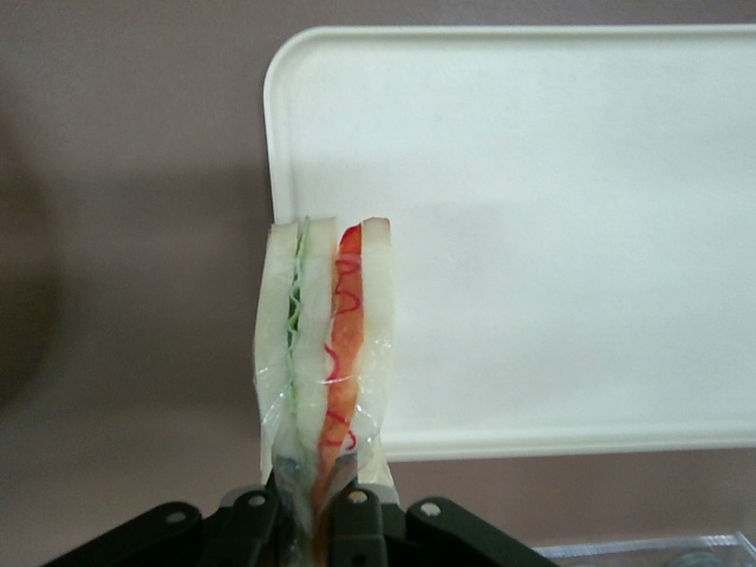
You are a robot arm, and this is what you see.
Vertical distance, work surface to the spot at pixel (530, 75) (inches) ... 0
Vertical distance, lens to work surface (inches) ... 11
